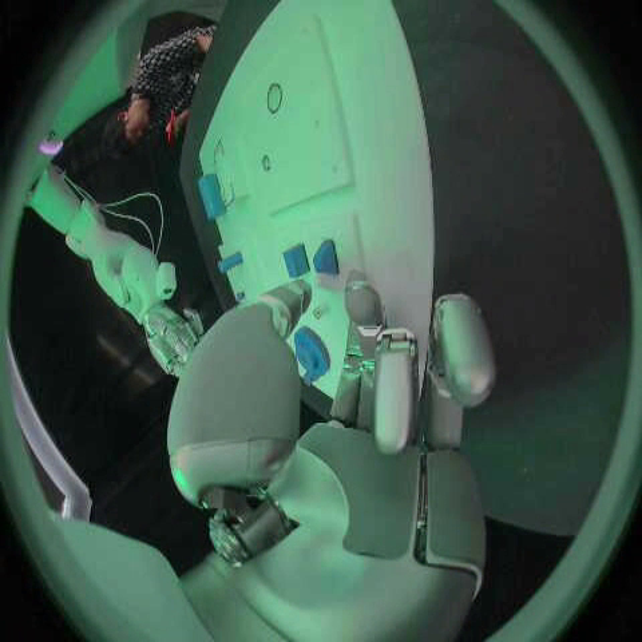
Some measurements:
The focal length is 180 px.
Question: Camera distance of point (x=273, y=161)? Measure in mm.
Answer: It's roughly 137 mm from the lens.

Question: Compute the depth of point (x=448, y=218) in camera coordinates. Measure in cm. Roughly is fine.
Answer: Approximately 8 cm.

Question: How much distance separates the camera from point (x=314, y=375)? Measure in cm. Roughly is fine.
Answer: The camera is 23 cm from point (x=314, y=375).

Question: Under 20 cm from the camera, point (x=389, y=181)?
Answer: Yes

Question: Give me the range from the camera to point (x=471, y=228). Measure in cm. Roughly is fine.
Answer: Looks like 8 cm.

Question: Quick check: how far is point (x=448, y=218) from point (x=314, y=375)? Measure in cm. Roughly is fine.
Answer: Approximately 20 cm.

